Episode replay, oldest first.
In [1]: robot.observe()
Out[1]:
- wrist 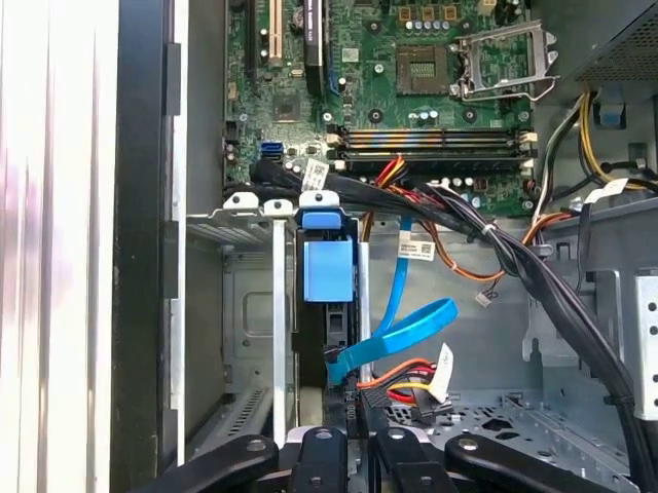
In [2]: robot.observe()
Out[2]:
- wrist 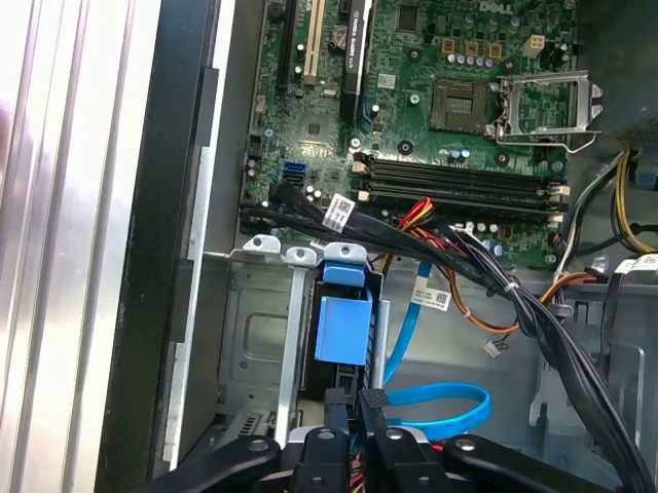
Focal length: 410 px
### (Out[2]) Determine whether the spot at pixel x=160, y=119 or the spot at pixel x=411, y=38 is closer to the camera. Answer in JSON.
{"answer": "spot at pixel x=160, y=119"}

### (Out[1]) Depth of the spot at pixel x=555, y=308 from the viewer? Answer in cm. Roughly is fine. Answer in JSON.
{"answer_cm": 21}

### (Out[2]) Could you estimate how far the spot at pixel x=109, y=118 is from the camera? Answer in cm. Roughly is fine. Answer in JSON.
{"answer_cm": 33}

